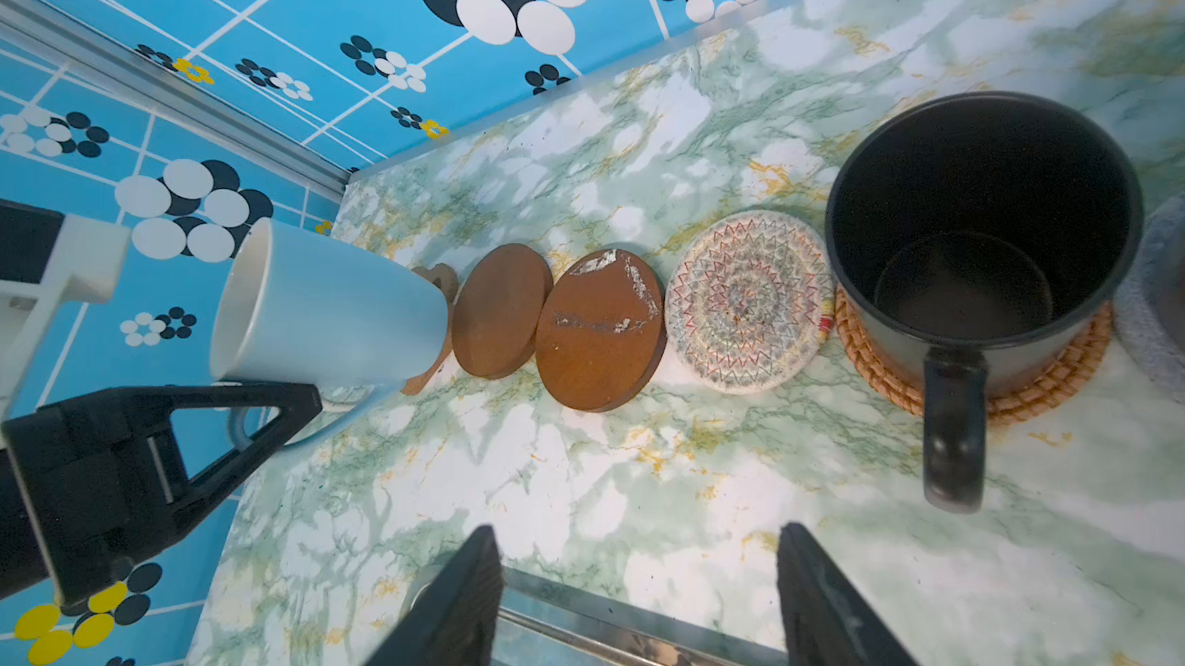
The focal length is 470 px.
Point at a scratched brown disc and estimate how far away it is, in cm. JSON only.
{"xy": [601, 321], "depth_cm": 32.5}
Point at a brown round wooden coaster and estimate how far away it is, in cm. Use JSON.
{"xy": [494, 321], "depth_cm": 38.5}
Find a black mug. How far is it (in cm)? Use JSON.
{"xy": [986, 200], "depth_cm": 19.5}
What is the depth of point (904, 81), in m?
0.277
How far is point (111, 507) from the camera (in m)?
0.178
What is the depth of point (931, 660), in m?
0.190
